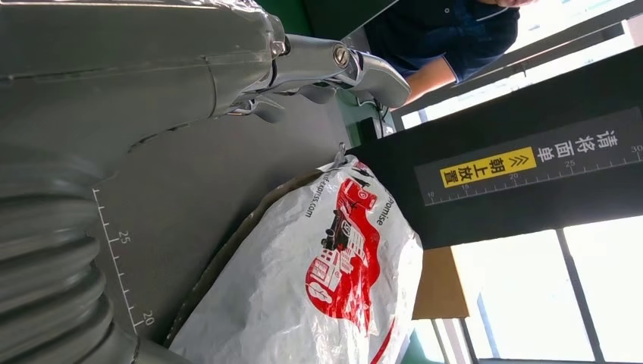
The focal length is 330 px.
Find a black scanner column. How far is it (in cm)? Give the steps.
Pixel: (516, 174)
Opposite edges: (495, 99), (540, 229)
Size in the image = sqrt((540 - 495)^2 + (229 - 99)^2) = 138 px
Physical size: about 13.8 cm
Distance from the camera = focal length * physical size / size in the image = 330 * 13.8 / 138 = 33.0 cm
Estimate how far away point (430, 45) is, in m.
1.012
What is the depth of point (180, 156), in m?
0.237
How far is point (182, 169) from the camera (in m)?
0.235
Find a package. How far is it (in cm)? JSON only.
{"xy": [326, 281], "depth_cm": 21.1}
